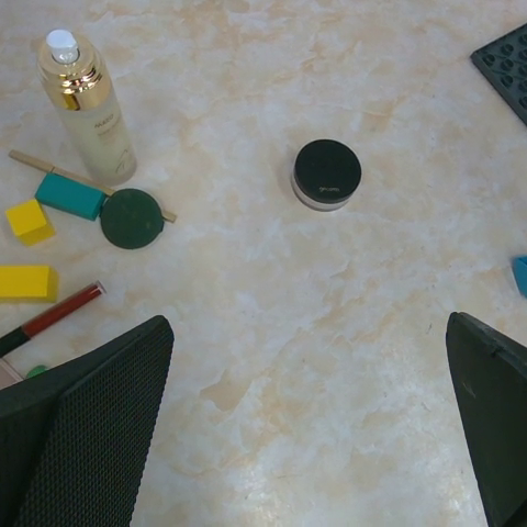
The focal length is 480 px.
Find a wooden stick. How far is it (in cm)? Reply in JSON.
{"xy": [18, 156], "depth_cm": 41.1}
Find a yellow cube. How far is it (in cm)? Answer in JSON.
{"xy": [31, 225], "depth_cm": 37.5}
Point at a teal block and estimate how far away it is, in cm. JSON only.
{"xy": [63, 194], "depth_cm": 39.8}
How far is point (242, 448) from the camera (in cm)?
37.8
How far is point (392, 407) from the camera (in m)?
0.41
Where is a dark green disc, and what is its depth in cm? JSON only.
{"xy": [131, 213], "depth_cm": 40.7}
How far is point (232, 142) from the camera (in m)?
0.46
